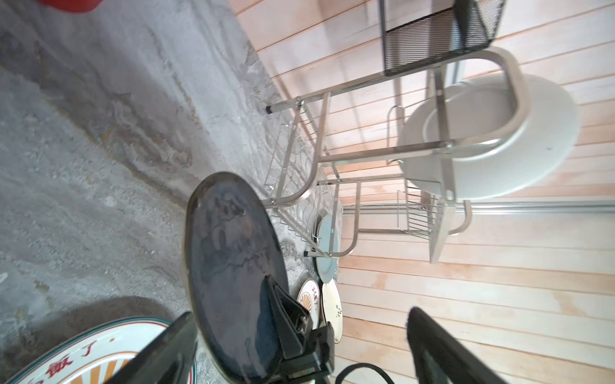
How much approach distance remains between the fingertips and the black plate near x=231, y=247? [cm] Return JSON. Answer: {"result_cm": 9.5}
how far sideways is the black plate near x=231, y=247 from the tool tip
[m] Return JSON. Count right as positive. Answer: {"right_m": -0.061}
